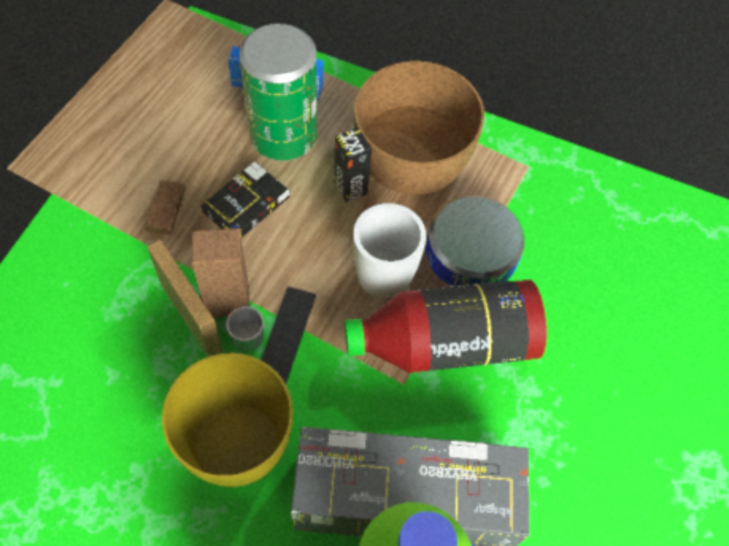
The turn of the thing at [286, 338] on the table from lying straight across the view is 75 degrees.
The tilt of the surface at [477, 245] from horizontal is 0 degrees.
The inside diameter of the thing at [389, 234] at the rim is 5.2 cm.
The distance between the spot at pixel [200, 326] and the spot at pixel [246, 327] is 7.2 cm.
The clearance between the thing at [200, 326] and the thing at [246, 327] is 0.9 cm.
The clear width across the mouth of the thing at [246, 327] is 2.8 cm.
